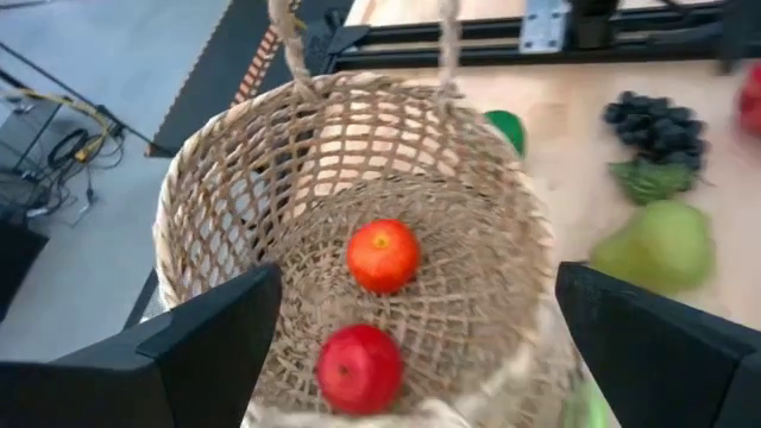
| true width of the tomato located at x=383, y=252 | 0.07 m. |
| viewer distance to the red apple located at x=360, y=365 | 0.33 m. |
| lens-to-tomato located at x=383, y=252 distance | 0.38 m. |
